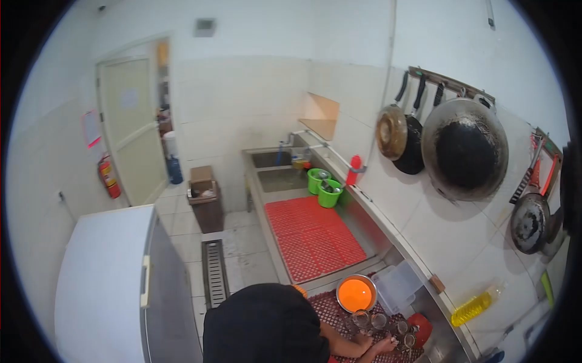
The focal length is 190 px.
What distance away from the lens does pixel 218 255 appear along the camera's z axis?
1836 mm

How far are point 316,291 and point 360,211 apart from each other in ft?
1.888

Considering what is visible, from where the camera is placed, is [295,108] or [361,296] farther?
[295,108]

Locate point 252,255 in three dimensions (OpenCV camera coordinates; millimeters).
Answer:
(-419, 723, 1893)

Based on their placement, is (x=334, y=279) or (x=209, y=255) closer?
(x=334, y=279)

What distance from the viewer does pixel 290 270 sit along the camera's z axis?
871 millimetres

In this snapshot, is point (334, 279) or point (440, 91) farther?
point (334, 279)

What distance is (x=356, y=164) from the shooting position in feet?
3.695

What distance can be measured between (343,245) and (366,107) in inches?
54.35

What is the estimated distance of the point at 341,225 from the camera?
1149 mm

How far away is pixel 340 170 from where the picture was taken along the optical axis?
55.76 inches

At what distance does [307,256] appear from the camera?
940 mm

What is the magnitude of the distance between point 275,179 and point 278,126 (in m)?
0.659

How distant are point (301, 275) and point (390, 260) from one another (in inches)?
19.04

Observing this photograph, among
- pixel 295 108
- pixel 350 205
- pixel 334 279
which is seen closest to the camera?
pixel 334 279

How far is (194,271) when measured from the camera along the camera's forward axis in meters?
1.637

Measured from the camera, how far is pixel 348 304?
680 millimetres

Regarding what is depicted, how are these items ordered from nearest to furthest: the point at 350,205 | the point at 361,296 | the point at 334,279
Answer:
the point at 361,296, the point at 334,279, the point at 350,205

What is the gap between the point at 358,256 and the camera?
959mm

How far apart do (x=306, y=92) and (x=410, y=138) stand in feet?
4.718

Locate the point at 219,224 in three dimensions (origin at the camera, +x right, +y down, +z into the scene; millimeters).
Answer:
(-895, 442, 2145)

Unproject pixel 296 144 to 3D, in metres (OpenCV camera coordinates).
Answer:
(0.055, -0.498, 2.054)

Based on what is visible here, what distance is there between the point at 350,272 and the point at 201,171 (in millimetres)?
1601
